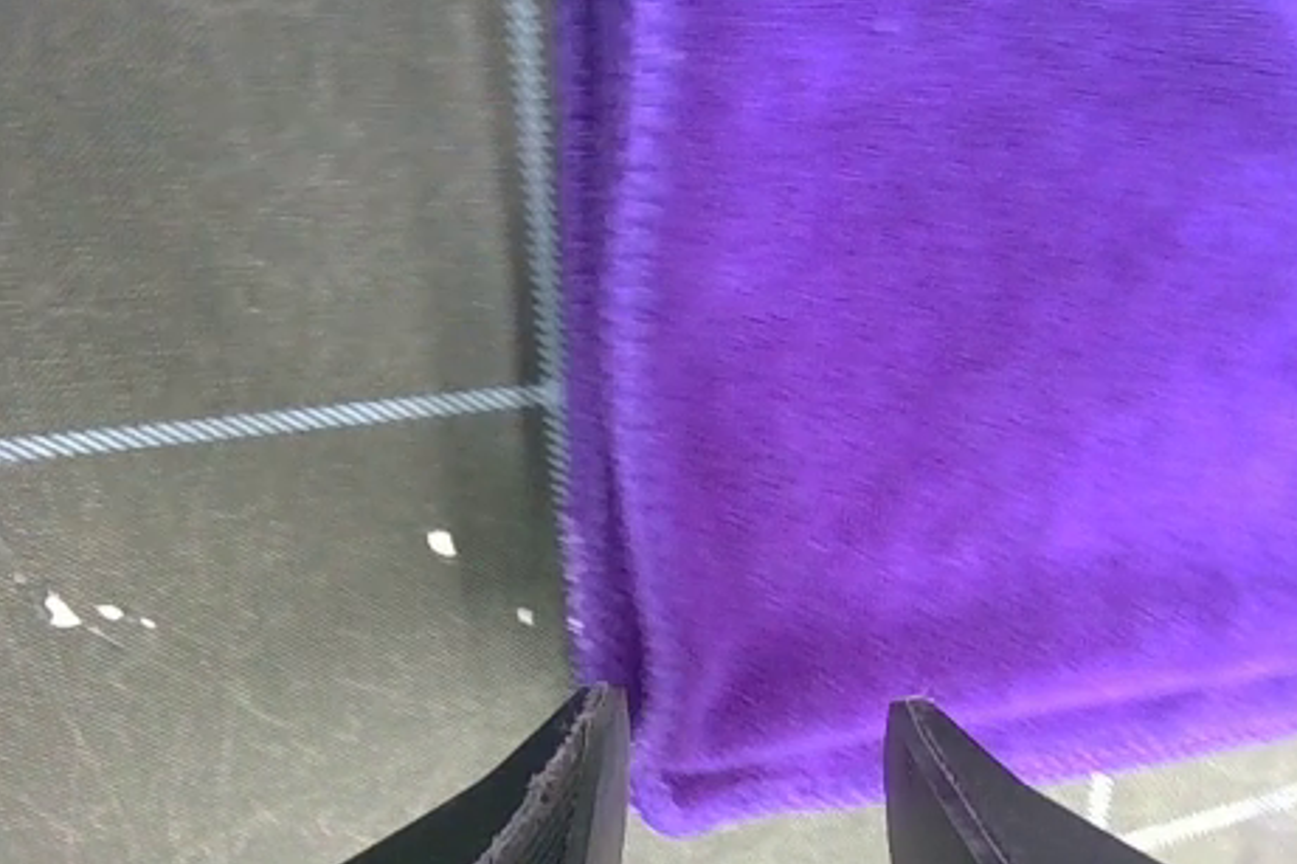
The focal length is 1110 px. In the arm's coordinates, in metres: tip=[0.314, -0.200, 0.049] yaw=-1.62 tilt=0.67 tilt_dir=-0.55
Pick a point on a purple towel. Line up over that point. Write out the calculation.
Purple towel: pixel (1123, 322)
Going straight down, the gripper lands at: (705, 670)
Offset right in the image ≈ 0.075 m
Offset up in the image ≈ 0.050 m
Image right, in the arm's axes = (cos(yaw), sin(yaw)) = (cos(-1.62), sin(-1.62)) = (-0.049, -0.999)
Image up, in the arm's axes = (-sin(yaw), cos(yaw)) = (0.999, -0.049)
Move = offset right × image right + offset up × image up = 0.075 × (-0.049, -0.999) + 0.050 × (0.999, -0.049) = (0.046, -0.077) m
New position = tip + move = (0.314, -0.200) + (0.046, -0.077) = (0.360, -0.277) m
Distance to move = √(0.046² + (-0.077)²) = 0.090 m
Lined up to begin with (within 0.02 m)? 0.090 ≥ 0.02, so no
